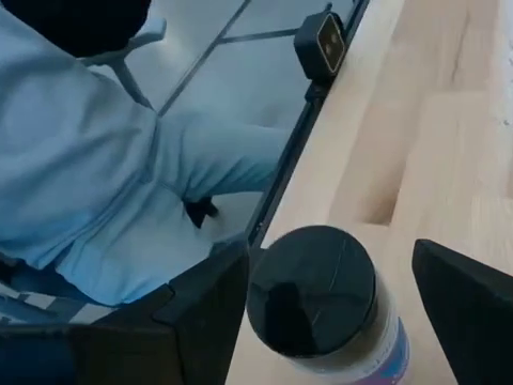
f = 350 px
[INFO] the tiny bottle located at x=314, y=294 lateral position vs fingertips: Left by 0.2 inches
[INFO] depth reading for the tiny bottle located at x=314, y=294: 3.9 inches
